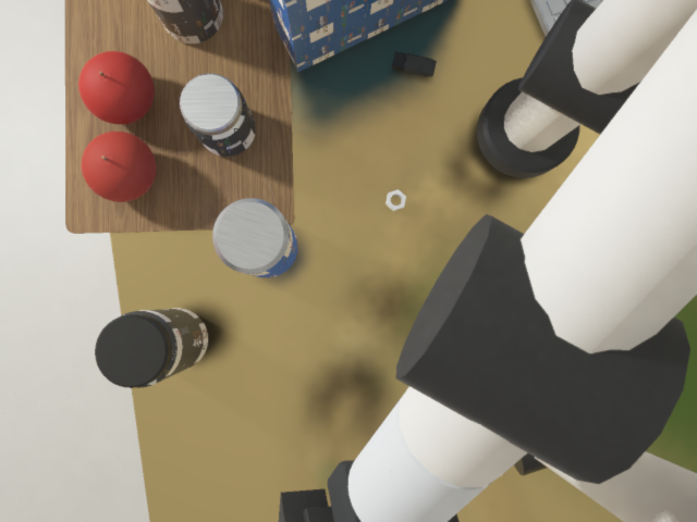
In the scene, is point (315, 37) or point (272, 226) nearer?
point (272, 226)

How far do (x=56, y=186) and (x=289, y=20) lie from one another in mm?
1016

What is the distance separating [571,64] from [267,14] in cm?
35.3

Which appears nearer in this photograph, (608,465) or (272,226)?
(608,465)

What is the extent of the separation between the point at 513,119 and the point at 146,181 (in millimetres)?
366

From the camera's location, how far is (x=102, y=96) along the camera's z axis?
58.4 centimetres

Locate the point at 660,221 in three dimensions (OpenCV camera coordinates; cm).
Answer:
(9.5, -1.2, 18.3)

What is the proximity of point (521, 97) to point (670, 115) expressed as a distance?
40.7cm

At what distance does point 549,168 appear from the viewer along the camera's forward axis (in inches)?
24.35

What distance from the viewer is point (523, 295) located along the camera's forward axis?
211mm

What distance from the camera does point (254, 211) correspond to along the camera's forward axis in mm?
520

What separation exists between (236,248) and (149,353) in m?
0.112

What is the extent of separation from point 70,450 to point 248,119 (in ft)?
3.408

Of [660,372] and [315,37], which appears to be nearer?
[660,372]

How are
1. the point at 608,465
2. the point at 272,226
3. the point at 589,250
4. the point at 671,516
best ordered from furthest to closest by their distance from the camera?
the point at 272,226 > the point at 671,516 > the point at 608,465 > the point at 589,250

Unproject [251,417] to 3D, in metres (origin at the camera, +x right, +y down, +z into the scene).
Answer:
(-0.102, 0.163, 0.631)

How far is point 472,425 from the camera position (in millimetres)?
244

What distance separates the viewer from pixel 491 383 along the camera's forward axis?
21.4 centimetres

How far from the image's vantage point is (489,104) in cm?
62.1

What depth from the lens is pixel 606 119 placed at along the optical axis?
45.8 centimetres

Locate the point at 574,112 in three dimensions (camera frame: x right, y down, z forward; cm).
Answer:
(17.5, -11.5, 46.8)

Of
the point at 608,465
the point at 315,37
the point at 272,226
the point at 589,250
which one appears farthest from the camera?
the point at 315,37

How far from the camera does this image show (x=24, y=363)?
1323mm
